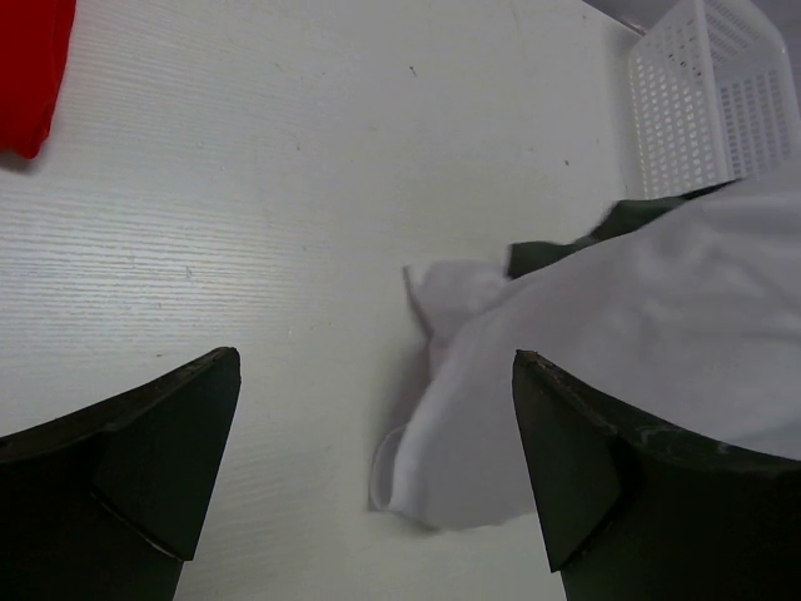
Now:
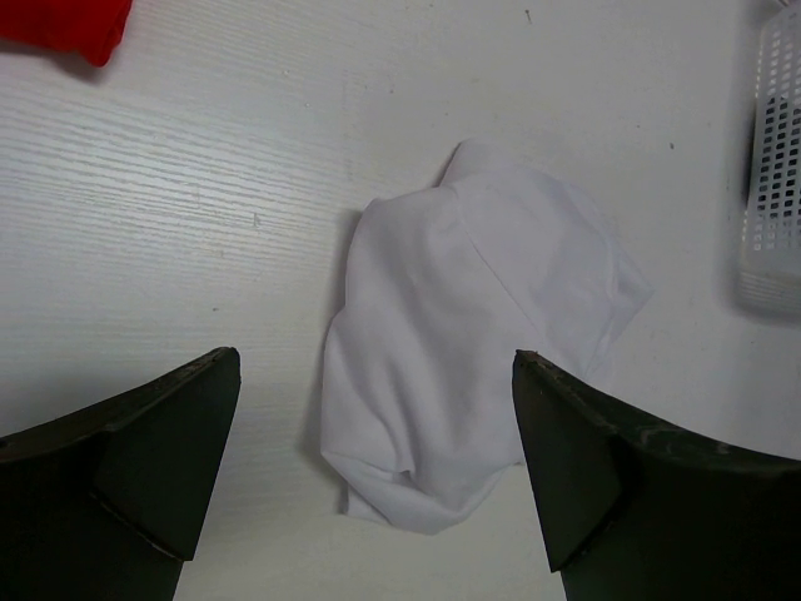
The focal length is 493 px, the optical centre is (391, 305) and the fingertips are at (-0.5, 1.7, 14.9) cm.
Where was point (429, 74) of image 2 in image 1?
[331, 129]
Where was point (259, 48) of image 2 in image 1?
[174, 126]
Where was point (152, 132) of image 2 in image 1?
[84, 207]
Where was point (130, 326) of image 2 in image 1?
[81, 379]
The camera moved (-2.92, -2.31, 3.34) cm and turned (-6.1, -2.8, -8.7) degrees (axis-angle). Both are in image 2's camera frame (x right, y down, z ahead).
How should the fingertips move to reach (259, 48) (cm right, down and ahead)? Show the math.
Same point in image 1: (174, 126)
Lens distortion: small
Corrected for the turn = (174, 126) rotated by (6.1, 2.8, 8.7) degrees = (226, 38)
Disparity in x = 226 - 259 = -33 px
Pixels from centre = 226 - 391 = -165 px
Depth = (focal length · move right - pixels from centre · move ahead) / disparity = (493 · (-2.92) - (-165) · 3.34) / (-33) = (-1439.56 - (-551.1)) / (-33) = -888.46 / (-33) = 26.9 cm
Right of the camera ≈ -7.2 cm
Down from the camera ≈ -14.2 cm
From the fingertips = (right, down, depth) - fingertips = (-7.2, -14.2, 26.9) - (-0.5, 1.7, 14.9) = (-6.7, -15.9, 12.0) cm
Between the fingers? no
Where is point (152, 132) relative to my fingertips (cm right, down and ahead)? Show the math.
Same point in image 1: (84, 207)
Lens distortion: small
Corrected for the turn = (84, 207) rotated by (6.1, 2.8, 8.7) degrees = (129, 111)
Disparity in x = 129 - 152 = -23 px
Pixels from centre = 129 - 391 = -262 px
Depth = (focal length · move right - pixels from centre · move ahead) / disparity = (493 · (-2.92) - (-262) · 3.34) / (-23) = (-1439.56 - (-875.08)) / (-23) = -564.48 / (-23) = 24.5 cm
Right of the camera ≈ -12.1 cm
Down from the camera ≈ -8.7 cm
From the fingertips = (right, down, depth) - fingertips = (-12.1, -8.7, 24.5) - (-0.5, 1.7, 14.9) = (-11.6, -10.4, 9.6) cm
Between the fingers? no
